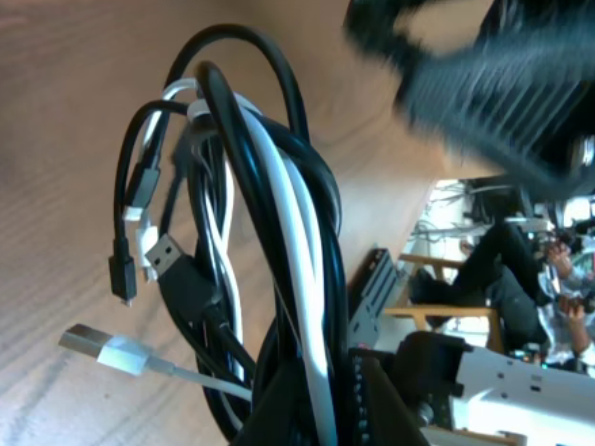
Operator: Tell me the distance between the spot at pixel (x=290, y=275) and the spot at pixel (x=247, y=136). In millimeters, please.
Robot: 29mm.
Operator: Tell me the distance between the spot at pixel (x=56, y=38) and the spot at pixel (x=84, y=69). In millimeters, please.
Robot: 23mm.
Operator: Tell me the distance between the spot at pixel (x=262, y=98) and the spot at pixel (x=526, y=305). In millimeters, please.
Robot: 1613mm.
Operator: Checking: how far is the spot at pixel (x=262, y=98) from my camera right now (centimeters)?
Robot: 45.5cm.
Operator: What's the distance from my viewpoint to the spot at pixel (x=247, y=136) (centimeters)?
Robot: 9.0cm.
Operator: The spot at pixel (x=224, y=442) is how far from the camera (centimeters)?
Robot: 39.4cm.
